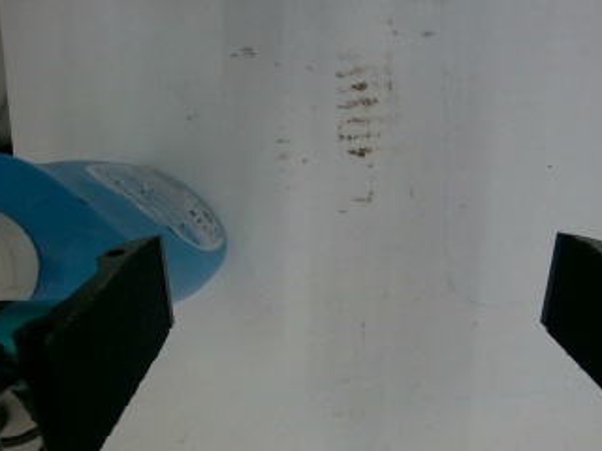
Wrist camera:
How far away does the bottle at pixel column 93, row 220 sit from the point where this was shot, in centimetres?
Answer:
Around 12.9 cm
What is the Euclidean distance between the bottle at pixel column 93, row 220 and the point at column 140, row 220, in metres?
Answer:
Around 0.036 m
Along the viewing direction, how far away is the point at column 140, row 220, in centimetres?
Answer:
Around 16.5 cm
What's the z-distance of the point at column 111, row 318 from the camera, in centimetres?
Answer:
Around 7.5 cm
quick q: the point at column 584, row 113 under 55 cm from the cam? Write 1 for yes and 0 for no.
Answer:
1
